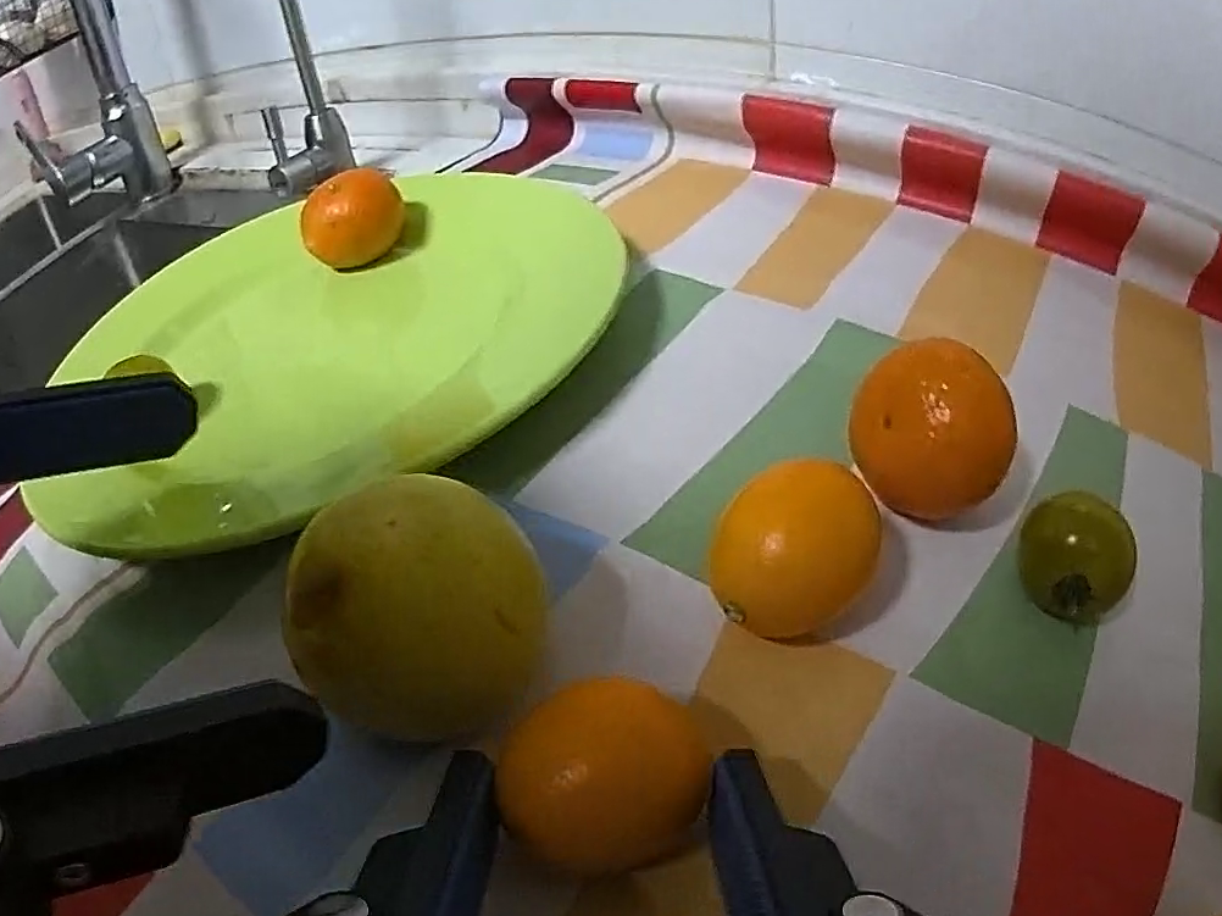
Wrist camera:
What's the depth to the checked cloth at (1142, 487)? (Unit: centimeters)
16.8 centimetres

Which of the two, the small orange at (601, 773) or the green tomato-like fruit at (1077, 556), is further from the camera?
the green tomato-like fruit

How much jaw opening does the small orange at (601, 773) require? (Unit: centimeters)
3.3 centimetres

